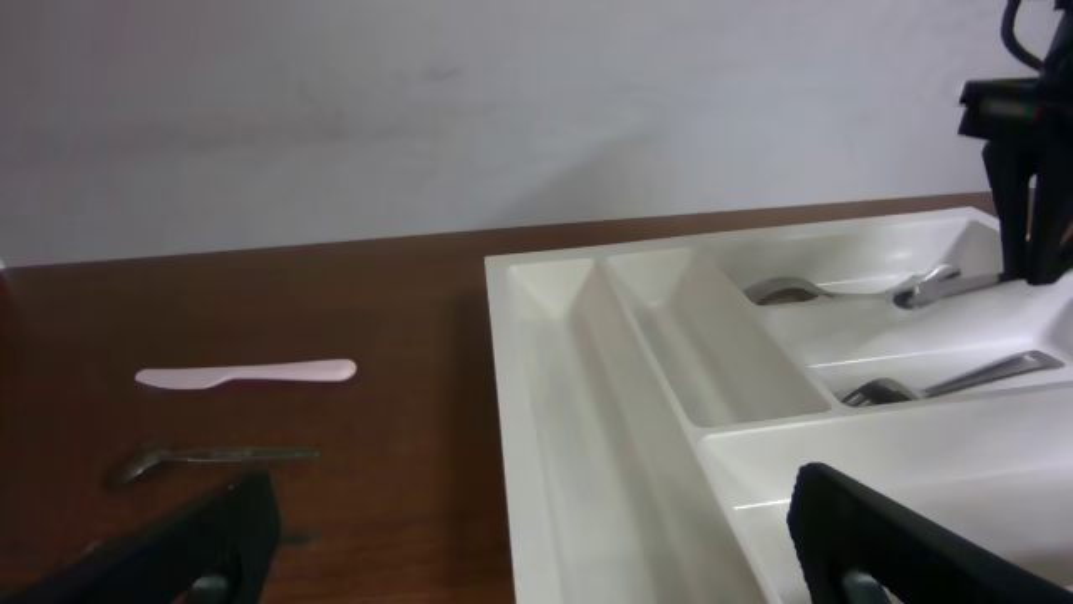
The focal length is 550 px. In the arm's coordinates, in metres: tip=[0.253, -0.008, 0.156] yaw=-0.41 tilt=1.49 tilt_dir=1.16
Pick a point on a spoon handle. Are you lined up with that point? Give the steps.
Spoon handle: pixel (1030, 361)
Where the gripper would land if it went straight down: below the image
Gap right in the image: about 0.330 m
Gap up in the image: about 0.233 m
Image right, in the arm's axes = (cos(yaw), sin(yaw)) = (cos(-0.41), sin(-0.41)) = (0.917, -0.399)
Image up, in the arm's axes = (-sin(yaw), cos(yaw)) = (0.399, 0.917)
Move = gap right * image right + gap up * image up = 0.330 * (0.917, -0.399) + 0.233 * (0.399, 0.917) = (0.396, 0.082) m
New position = tip + move = (0.253, -0.008) + (0.396, 0.082) = (0.649, 0.074) m
Distance to move = sqrt(0.396^2 + 0.082^2) = 0.404 m
Lined up (within 0.02 m)? 0.404 >= 0.02, so no
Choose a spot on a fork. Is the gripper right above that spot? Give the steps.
Fork: pixel (884, 391)
Where the gripper would land if it went straight down: below the image
Gap right in the image: about 0.213 m
Gap up in the image: about 0.202 m
Image right, in the arm's axes = (cos(yaw), sin(yaw)) = (cos(-0.41), sin(-0.41)) = (0.917, -0.399)
Image up, in the arm's axes = (-sin(yaw), cos(yaw)) = (0.399, 0.917)
Move = gap right * image right + gap up * image up = 0.213 * (0.917, -0.399) + 0.202 * (0.399, 0.917) = (0.276, 0.100) m
New position = tip + move = (0.253, -0.008) + (0.276, 0.100) = (0.529, 0.092) m
Distance to move = sqrt(0.276^2 + 0.100^2) = 0.294 m
Lined up (within 0.02 m)? 0.294 >= 0.02, so no
